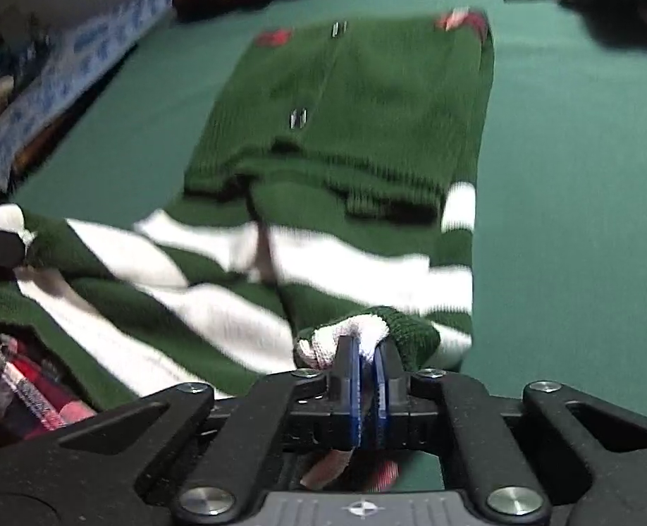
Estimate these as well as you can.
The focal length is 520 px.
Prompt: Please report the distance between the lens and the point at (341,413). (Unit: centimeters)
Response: 9.5

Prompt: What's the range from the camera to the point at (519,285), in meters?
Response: 0.253

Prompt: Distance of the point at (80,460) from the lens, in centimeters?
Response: 6.3

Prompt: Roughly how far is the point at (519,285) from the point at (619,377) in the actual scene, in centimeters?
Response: 7.1

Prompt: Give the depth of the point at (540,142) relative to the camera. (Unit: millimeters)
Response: 304

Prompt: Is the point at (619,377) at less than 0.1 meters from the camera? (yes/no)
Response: No

